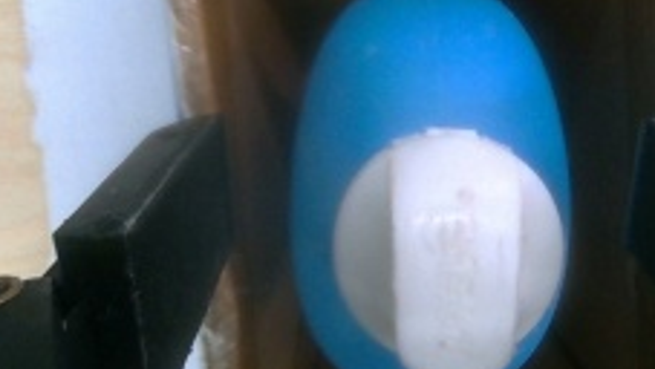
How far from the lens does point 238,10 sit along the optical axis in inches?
5.95

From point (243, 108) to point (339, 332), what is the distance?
2.19 inches

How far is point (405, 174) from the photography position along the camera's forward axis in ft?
0.276

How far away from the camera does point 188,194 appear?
0.087 metres

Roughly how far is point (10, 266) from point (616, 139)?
0.297 m

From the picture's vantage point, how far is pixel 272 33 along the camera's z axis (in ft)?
0.636

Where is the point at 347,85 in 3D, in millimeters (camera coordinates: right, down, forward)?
(4, -18, 114)

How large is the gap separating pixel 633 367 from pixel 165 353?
4.35 inches

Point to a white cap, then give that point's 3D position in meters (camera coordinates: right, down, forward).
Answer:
(428, 234), at (0.013, 0.006, 0.081)

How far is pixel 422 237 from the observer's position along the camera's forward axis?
0.081m

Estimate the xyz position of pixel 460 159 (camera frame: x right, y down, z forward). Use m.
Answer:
(0.018, -0.003, 0.084)

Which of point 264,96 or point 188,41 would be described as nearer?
point 188,41

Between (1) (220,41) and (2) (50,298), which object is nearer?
(2) (50,298)

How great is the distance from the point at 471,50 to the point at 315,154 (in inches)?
1.33

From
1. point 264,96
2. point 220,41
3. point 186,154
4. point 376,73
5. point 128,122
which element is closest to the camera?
point 186,154

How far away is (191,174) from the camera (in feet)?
0.287

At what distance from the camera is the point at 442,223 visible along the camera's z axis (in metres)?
0.080

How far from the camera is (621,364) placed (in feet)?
0.479
